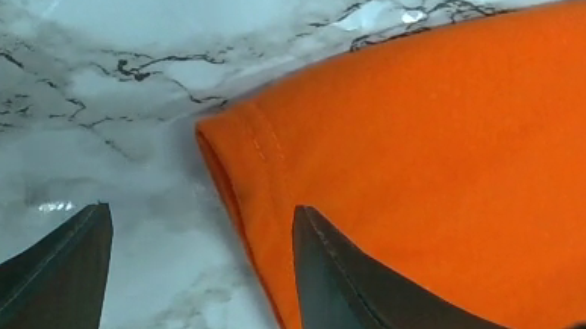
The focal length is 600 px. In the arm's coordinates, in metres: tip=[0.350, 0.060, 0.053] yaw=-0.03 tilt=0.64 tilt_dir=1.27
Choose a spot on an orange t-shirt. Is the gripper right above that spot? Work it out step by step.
Orange t-shirt: at (514, 159)
Where the gripper would land: (183, 176)
Offset right in the picture ≈ 0.111 m
Offset up in the picture ≈ 0.000 m
Picture right, in the arm's axes = (cos(yaw), sin(yaw)) = (cos(-0.03), sin(-0.03)) = (1.000, -0.030)
Picture up, in the arm's axes = (-sin(yaw), cos(yaw)) = (0.030, 1.000)
Move = offset right × picture right + offset up × picture up = 0.111 × (1.000, -0.030) + 0.000 × (0.030, 1.000) = (0.111, -0.003) m
Goal = tip + move = (0.350, 0.060) + (0.111, -0.003) = (0.461, 0.057) m
Length of the move = √(0.111² + (-0.003)²) = 0.111 m
Lined up (within 0.02 m)? 0.111 ≥ 0.02, so no
